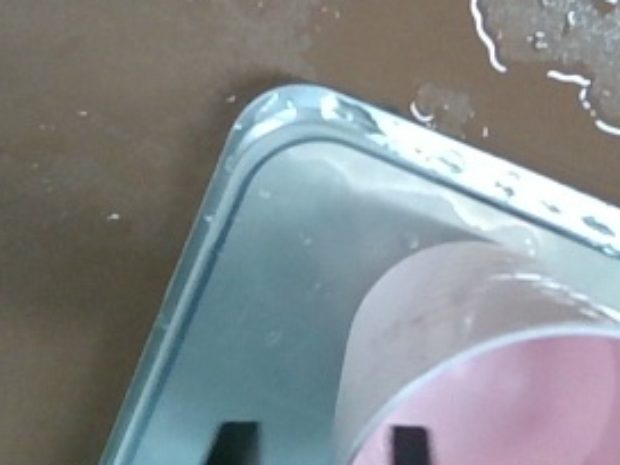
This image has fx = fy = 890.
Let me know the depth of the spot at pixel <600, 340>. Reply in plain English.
In this image, the depth of the spot at pixel <600, 340> is roughly 8.8 inches.

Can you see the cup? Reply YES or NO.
YES

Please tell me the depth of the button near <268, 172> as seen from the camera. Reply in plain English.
No button in view, so I can't say.

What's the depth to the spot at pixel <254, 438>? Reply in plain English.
The picture puts the spot at pixel <254, 438> at a depth of 6.3 inches.

